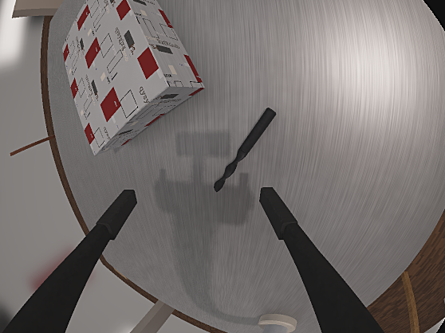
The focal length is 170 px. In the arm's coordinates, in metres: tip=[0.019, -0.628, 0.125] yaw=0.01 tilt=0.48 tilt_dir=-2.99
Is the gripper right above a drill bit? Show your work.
Drill bit: at (246, 146)
Where the gripper would land: (235, 158)
Gap right in the image ≈ 0.014 m
Gap up in the image ≈ 0.018 m
Image right, in the arm's axes = (cos(yaw), sin(yaw)) = (cos(0.01), sin(0.01)) = (1.000, 0.010)
Image up, in the arm's axes = (-sin(yaw), cos(yaw)) = (-0.010, 1.000)
Move = gap right × image right + gap up × image up = 0.014 × (1.000, 0.010) + 0.018 × (-0.010, 1.000) = (0.014, 0.018) m
Goal = tip + move = (0.019, -0.628) + (0.014, 0.018) = (0.033, -0.610) m
Distance to move = √(0.014² + 0.018²) = 0.023 m
Lined up (within 0.02 m)? 0.023 ≥ 0.02, so no
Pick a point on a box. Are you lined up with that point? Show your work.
Box: at (125, 64)
Where the gripper would land: (235, 158)
Gap right in the image ≈ -0.083 m
Gap up in the image ≈ 0.101 m
Image right, in the arm's axes = (cos(yaw), sin(yaw)) = (cos(0.01), sin(0.01)) = (1.000, 0.010)
Image up, in the arm's axes = (-sin(yaw), cos(yaw)) = (-0.010, 1.000)
Move = gap right × image right + gap up × image up = -0.083 × (1.000, 0.010) + 0.101 × (-0.010, 1.000) = (-0.084, 0.100) m
Goal = tip + move = (0.019, -0.628) + (-0.084, 0.100) = (-0.065, -0.528) m
Distance to move = √((-0.084)² + 0.100²) = 0.131 m
Lined up (within 0.02 m)? 0.131 ≥ 0.02, so no
